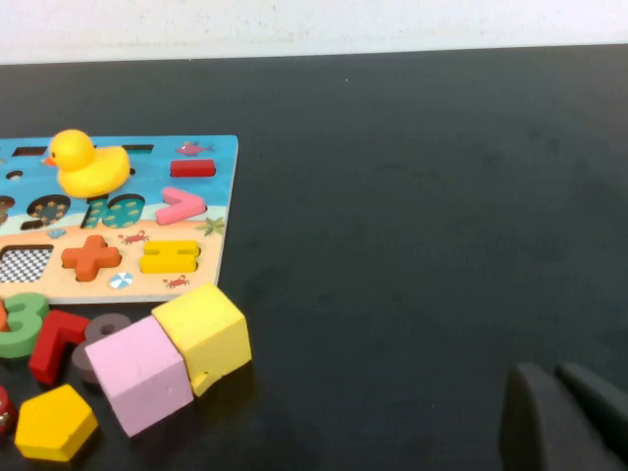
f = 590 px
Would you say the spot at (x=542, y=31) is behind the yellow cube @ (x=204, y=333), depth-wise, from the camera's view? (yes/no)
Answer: Yes
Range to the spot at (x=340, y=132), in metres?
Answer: 0.468 m or so.
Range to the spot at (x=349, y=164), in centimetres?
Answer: Depth: 43.7 cm.
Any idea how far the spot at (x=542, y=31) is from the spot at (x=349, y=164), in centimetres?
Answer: It's about 26.9 cm.
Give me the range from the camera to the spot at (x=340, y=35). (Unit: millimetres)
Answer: Close to 561 mm.
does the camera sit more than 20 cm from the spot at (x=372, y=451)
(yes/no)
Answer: Yes
